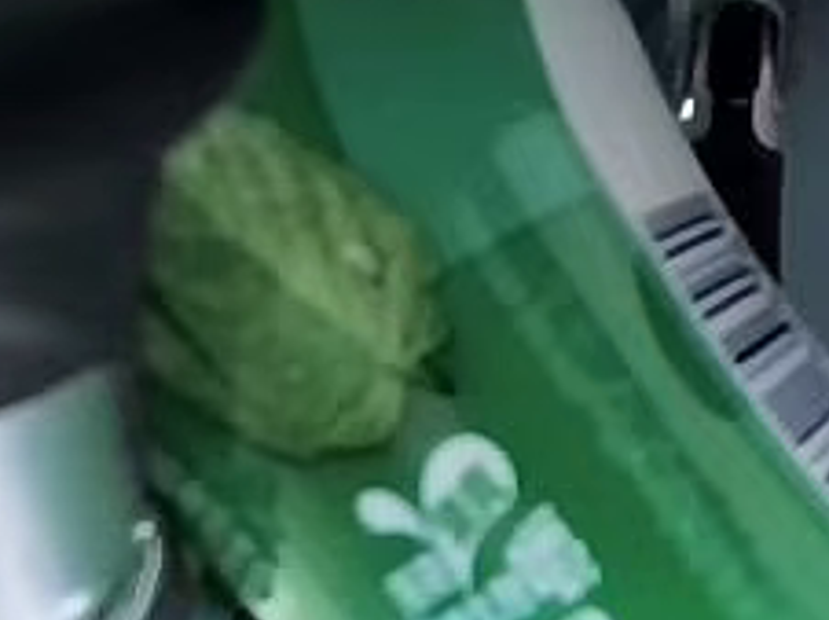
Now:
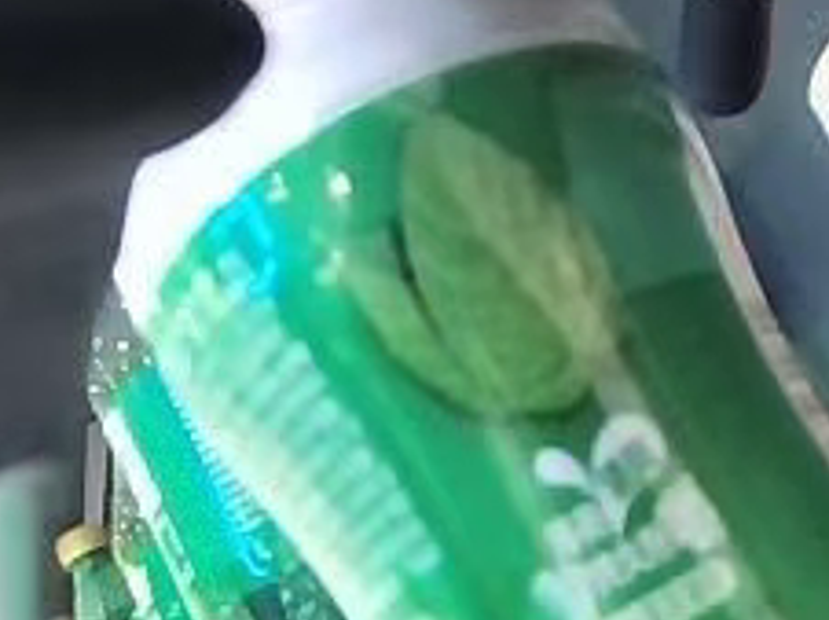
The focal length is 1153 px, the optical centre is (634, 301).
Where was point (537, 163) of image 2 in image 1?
moved
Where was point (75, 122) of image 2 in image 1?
on the gripper
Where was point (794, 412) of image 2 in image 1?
on the gripper
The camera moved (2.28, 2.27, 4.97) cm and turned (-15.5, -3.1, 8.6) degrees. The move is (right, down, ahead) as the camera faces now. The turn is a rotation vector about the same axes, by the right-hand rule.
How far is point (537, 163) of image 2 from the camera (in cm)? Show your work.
In image 1: it moved, so can't triangulate
Depth ≈ 8.6 cm
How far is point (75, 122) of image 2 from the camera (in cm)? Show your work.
In image 1: it moves with the camera, so can't triangulate
Depth ≈ 5.8 cm
